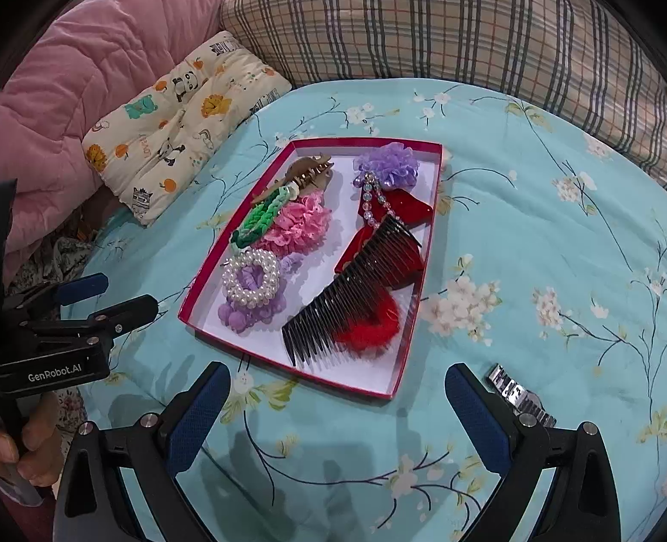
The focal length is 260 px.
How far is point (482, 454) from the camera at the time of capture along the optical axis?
6.3 centimetres

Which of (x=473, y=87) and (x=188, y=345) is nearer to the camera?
(x=188, y=345)

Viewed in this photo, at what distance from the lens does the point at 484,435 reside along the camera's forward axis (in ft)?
0.216

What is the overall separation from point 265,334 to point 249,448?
3.99 inches

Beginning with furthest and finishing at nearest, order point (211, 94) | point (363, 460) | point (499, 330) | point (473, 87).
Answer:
point (211, 94), point (473, 87), point (499, 330), point (363, 460)

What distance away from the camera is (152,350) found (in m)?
0.238

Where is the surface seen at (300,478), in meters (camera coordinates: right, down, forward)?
(-0.024, 0.148, 0.145)

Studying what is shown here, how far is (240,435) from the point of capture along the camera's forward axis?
171 millimetres

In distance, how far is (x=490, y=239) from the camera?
226mm

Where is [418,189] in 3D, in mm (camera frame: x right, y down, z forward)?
(95, -93, 278)

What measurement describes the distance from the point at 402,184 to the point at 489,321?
15.8cm

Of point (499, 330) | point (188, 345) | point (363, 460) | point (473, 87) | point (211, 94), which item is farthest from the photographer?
point (211, 94)

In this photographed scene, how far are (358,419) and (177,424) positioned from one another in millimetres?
137

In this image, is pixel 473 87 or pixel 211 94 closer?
pixel 473 87

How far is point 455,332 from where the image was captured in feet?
0.623

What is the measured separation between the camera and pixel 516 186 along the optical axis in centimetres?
24.7

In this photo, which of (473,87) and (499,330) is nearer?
(499,330)

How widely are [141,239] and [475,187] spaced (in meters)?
0.506

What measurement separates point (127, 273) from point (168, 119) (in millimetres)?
307

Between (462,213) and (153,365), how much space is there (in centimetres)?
37.2

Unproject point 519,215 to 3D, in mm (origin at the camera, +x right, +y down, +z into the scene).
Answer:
(206, -66, 236)

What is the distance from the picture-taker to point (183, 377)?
0.691ft

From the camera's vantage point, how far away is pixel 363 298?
190 mm
